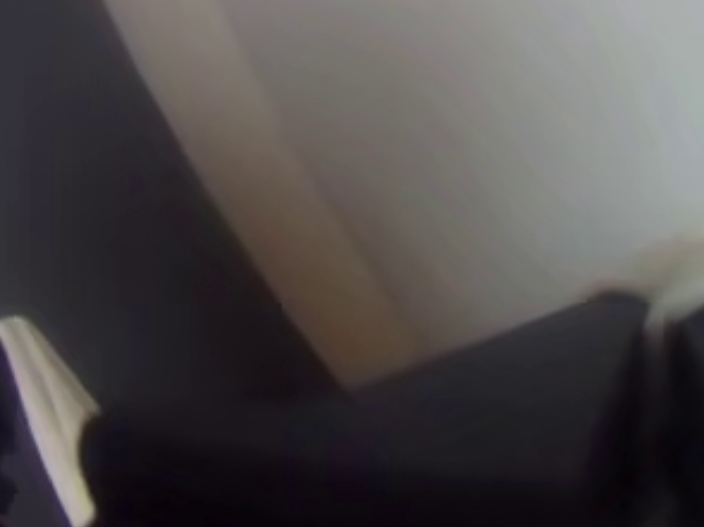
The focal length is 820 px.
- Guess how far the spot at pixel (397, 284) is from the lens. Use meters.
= 1.49
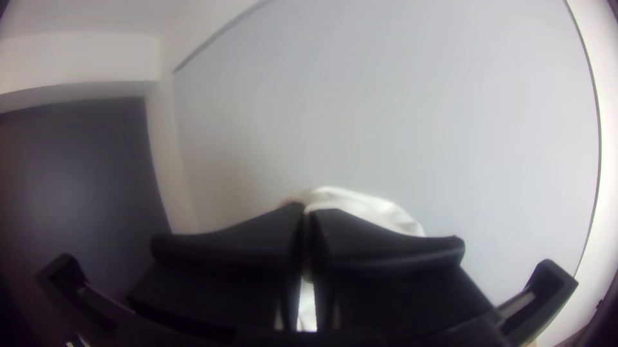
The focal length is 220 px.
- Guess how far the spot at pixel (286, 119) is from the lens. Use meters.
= 0.73
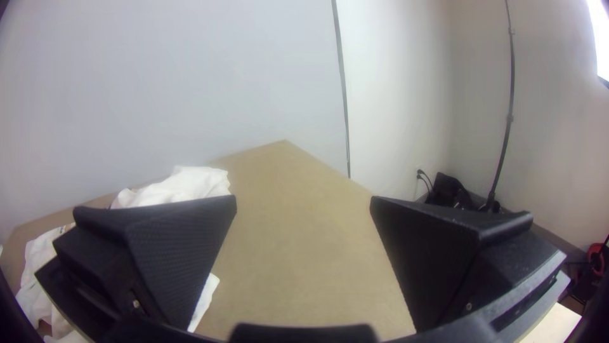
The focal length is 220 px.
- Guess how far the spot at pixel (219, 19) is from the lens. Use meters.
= 0.53
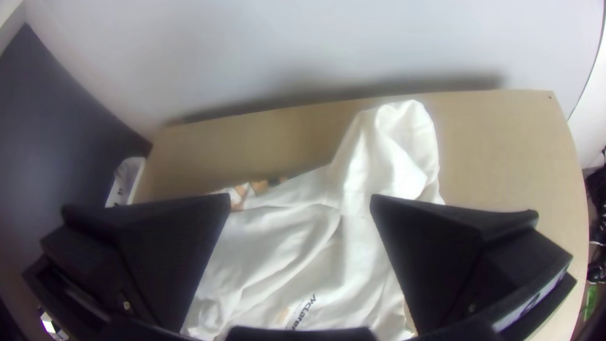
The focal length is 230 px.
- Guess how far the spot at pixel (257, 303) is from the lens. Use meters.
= 0.30
